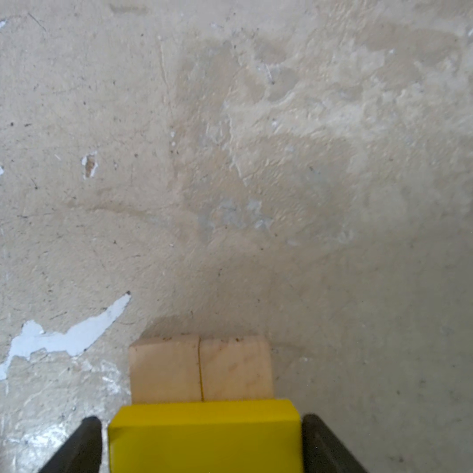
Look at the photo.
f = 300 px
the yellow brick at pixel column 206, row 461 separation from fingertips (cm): 1.1
